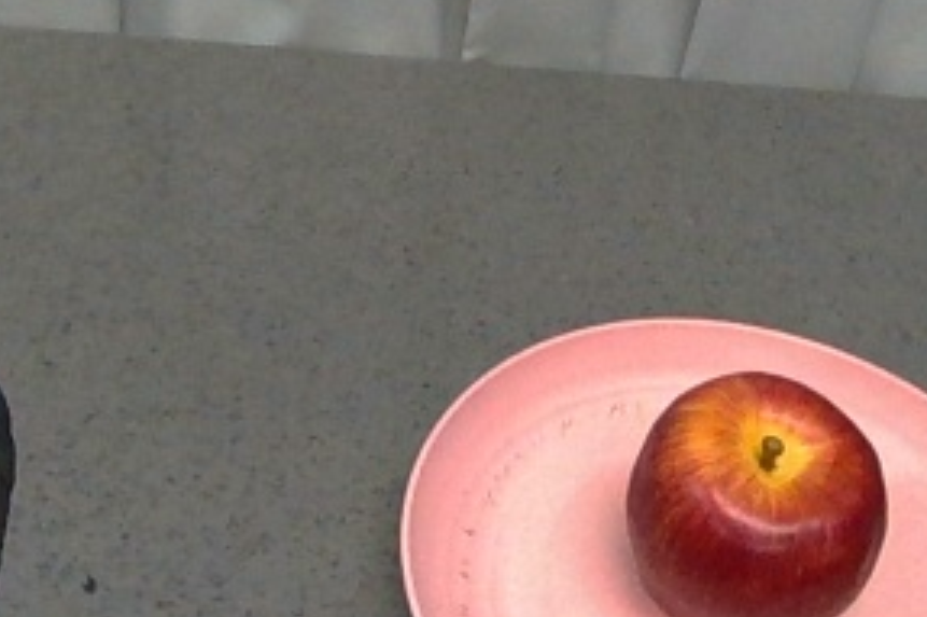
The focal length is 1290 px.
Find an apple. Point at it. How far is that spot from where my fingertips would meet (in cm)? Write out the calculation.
Where the fingertips would meet: pixel (548, 415), depth: about 10.2 cm
Apple: pixel (754, 486), depth: about 38.2 cm
Ahead = object depth - fingertip depth = 38.2 - 10.2 = 28.0 cm
Right of the fingertips: about 8.9 cm
Down from the fingertips: about 7.2 cm
Straight-line distance = sqrt(ahead^2 + right^2 + down^2) = sqrt(28.0^2 + 8.9^2 + 7.2^2) = 30.2 cm
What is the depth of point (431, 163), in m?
0.655
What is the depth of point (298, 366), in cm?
52.3
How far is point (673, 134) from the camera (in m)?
0.692
